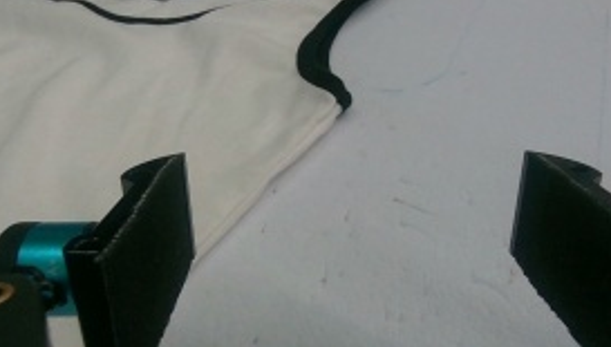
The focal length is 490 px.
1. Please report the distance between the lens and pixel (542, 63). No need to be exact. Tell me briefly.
Pixel (542, 63) sits about 25 centimetres away.
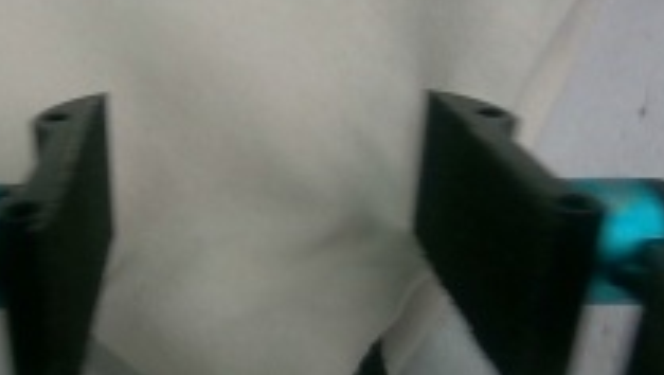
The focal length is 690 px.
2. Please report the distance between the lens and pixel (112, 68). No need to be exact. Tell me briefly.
Pixel (112, 68) sits about 12 centimetres away.
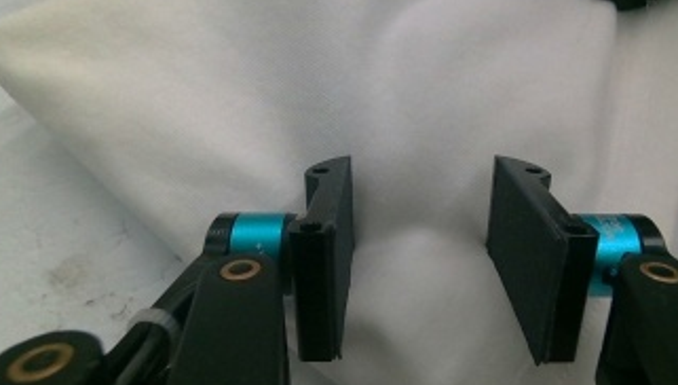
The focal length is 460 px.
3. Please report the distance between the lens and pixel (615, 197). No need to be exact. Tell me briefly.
Pixel (615, 197) sits about 10 centimetres away.
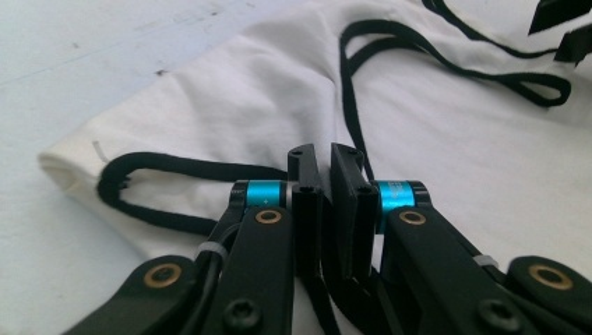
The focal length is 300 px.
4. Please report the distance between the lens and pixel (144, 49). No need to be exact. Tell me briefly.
Pixel (144, 49) sits about 20 centimetres away.
